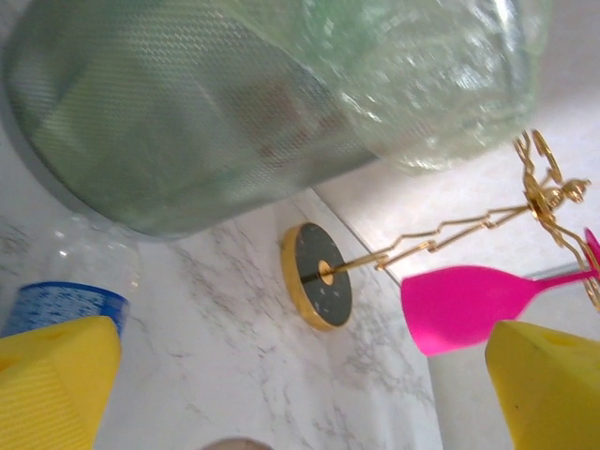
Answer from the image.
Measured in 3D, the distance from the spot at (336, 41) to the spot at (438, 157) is 11.1 cm.
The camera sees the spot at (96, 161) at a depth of 22.6 cm.
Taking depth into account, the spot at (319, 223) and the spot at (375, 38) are 47.0 cm apart.
